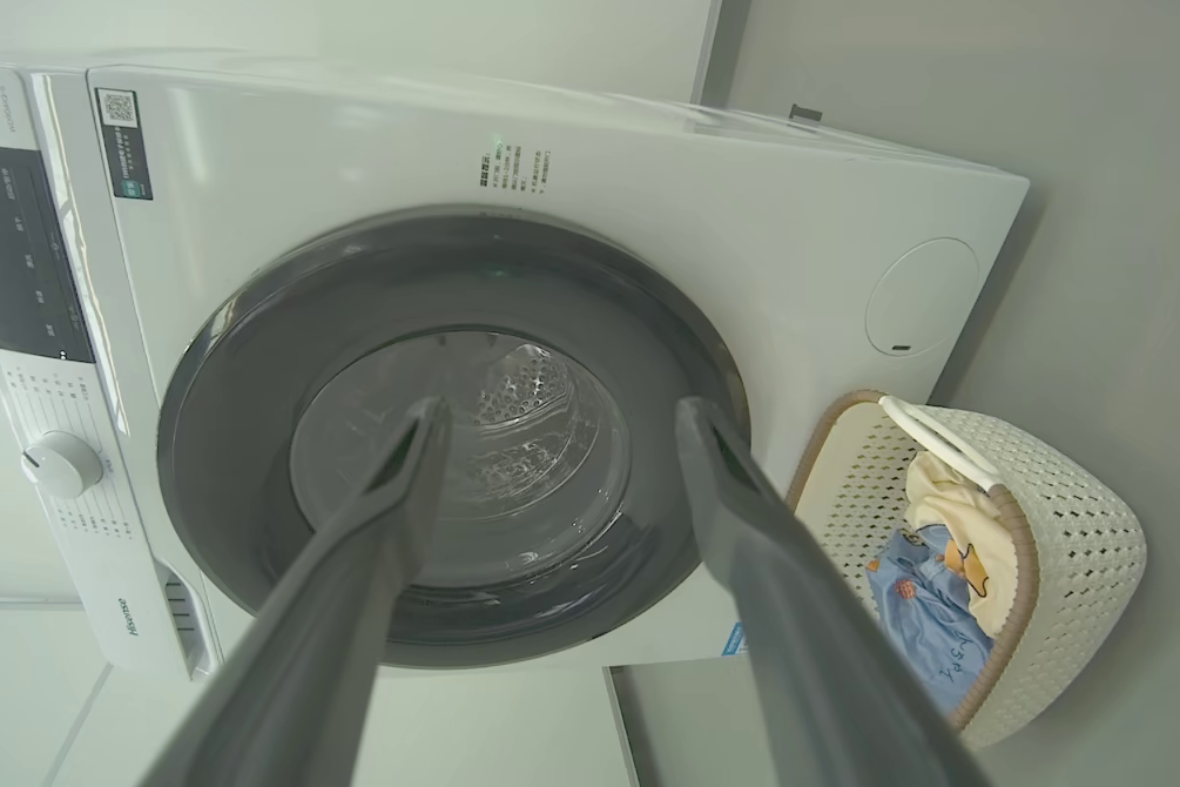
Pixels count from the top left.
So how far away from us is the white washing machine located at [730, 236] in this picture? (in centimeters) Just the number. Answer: 42.4
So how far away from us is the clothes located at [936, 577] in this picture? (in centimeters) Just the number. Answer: 45.4
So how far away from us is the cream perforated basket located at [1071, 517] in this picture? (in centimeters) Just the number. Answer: 34.2
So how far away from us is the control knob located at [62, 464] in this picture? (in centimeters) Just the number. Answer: 43.8
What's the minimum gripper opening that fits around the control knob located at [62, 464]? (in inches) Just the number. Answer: 2.1
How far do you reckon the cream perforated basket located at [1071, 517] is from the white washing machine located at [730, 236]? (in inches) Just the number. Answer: 11.1
